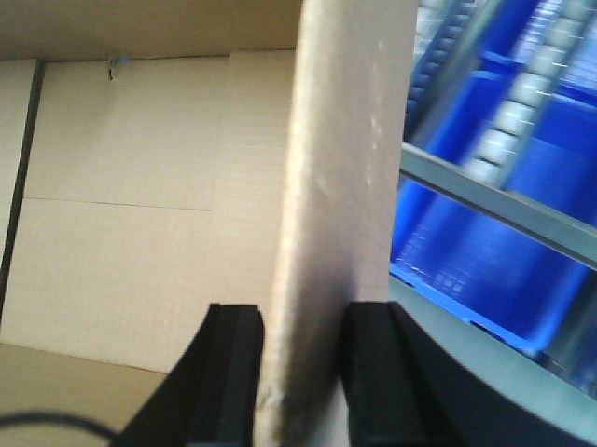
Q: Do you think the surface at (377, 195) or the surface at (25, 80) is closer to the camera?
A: surface at (377, 195)
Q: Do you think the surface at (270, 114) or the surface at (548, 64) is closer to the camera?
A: surface at (270, 114)
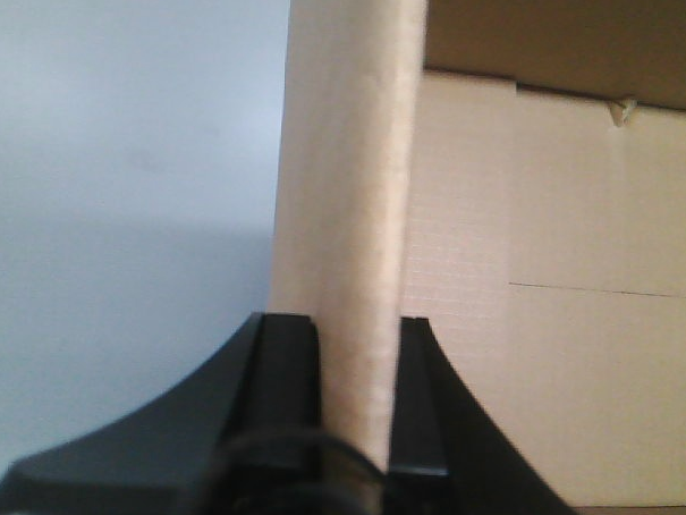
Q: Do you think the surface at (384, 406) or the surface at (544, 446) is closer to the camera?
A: surface at (384, 406)
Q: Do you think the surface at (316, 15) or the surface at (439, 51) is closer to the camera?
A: surface at (316, 15)
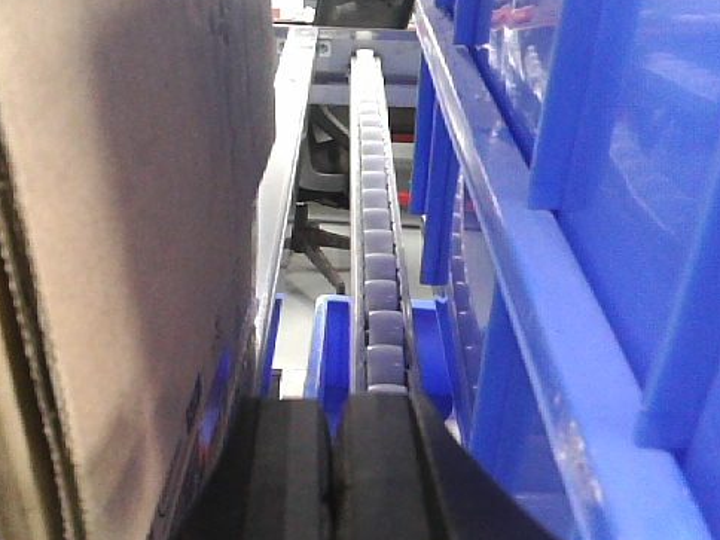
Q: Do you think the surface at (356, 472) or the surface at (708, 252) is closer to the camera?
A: surface at (356, 472)
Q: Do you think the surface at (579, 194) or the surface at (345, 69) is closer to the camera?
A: surface at (579, 194)
